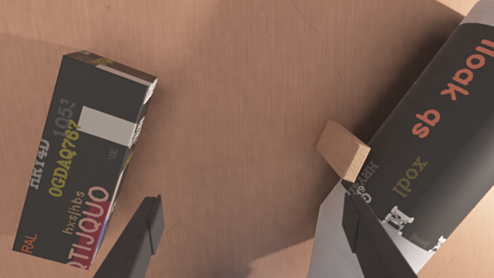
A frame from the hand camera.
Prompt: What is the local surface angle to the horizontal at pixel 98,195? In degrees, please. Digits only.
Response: 0

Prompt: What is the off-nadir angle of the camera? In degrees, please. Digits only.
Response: 18

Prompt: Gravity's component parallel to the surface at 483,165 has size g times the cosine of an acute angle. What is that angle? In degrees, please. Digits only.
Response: 87

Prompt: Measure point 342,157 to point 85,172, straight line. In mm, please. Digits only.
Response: 138

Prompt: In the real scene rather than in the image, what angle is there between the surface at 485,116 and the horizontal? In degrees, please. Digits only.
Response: 25

